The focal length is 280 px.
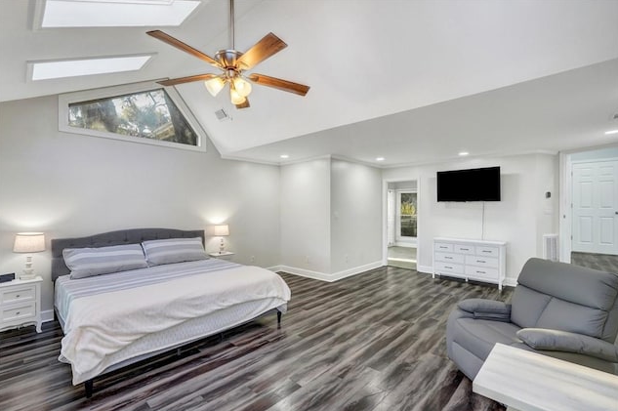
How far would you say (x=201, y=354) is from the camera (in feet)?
9.23

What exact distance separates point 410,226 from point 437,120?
7.30m

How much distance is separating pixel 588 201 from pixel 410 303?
6.71 m

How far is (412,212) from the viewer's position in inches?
395

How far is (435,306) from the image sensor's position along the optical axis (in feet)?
13.6

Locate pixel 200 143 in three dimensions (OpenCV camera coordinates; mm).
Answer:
(-2015, -1160, 5228)

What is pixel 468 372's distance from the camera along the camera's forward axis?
2.26m

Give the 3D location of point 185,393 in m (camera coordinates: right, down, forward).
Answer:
(-0.98, 1.49, 2.22)

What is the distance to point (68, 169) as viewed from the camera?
381 centimetres

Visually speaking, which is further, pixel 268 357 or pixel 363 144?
pixel 363 144

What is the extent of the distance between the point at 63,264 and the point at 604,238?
11.2m

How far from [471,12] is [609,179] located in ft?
26.3

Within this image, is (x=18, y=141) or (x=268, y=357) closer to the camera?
(x=268, y=357)

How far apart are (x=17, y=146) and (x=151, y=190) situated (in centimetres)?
160

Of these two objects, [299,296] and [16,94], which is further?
[299,296]

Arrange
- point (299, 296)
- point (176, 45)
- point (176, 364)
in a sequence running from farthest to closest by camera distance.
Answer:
point (299, 296) → point (176, 364) → point (176, 45)

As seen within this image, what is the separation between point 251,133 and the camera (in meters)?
4.78

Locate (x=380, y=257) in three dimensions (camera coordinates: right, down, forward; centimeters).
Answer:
(174, 126, 688)

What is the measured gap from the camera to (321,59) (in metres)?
3.10

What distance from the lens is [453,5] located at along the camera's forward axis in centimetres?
223

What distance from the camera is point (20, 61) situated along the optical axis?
2452 millimetres

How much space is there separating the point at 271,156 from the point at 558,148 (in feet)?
17.2

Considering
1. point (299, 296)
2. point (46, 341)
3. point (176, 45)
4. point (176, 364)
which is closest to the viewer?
point (176, 45)
